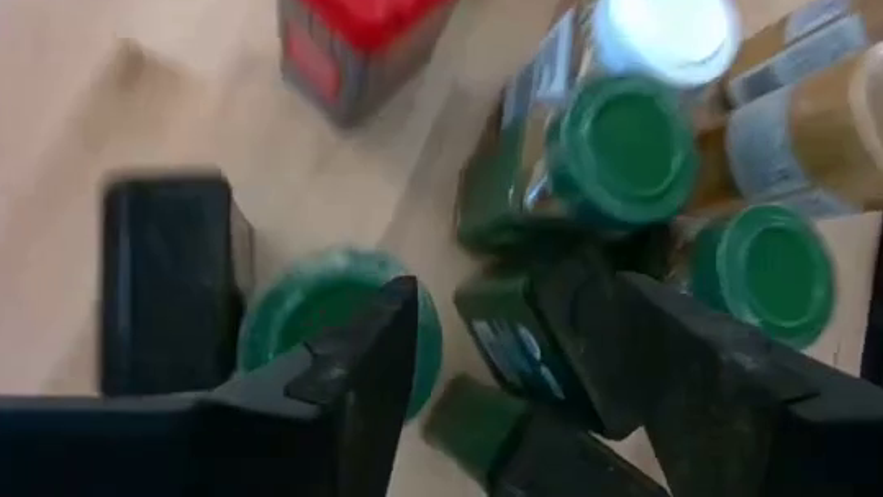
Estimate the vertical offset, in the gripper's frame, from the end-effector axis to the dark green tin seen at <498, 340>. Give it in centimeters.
6.2 centimetres down

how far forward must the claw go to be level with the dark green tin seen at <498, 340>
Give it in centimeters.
7.6 centimetres

